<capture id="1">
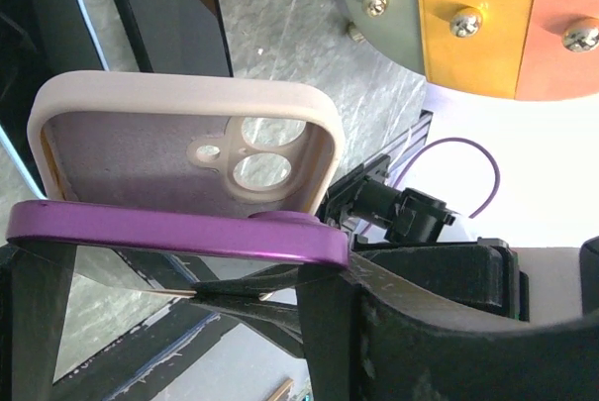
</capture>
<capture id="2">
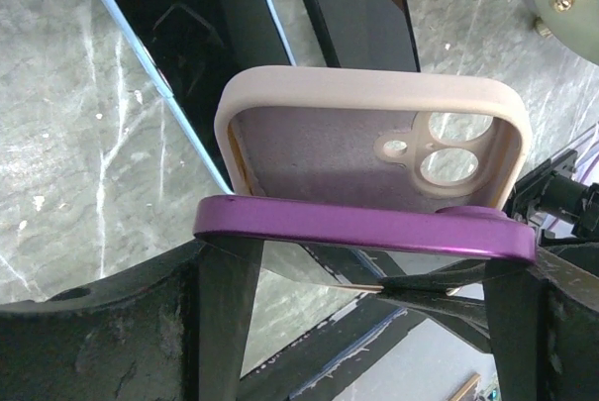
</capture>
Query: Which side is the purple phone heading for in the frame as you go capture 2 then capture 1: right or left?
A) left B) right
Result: A
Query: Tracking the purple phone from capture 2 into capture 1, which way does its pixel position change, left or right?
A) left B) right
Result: A
